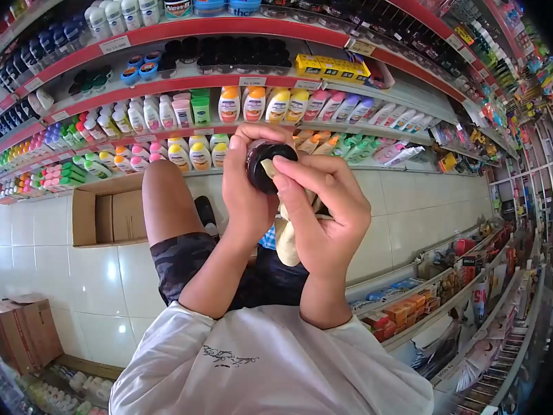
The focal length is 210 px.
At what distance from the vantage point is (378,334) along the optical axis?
24.18 inches

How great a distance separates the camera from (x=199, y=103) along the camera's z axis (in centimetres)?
55.9

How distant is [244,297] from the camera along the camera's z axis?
1.361 feet

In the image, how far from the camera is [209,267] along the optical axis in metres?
0.279

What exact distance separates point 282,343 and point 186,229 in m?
0.291

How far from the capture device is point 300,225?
17.5cm

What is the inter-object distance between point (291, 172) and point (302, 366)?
0.241m

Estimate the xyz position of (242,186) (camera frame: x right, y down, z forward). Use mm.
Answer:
(-30, -19, 188)

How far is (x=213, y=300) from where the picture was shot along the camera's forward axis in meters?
0.286

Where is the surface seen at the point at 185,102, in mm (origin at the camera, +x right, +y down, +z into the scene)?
(-266, -313, 532)

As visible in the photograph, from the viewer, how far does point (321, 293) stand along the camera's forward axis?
242mm

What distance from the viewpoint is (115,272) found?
1783mm

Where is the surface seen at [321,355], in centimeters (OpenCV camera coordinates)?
(7.0, 22.0, 25.5)

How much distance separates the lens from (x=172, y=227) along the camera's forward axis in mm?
398
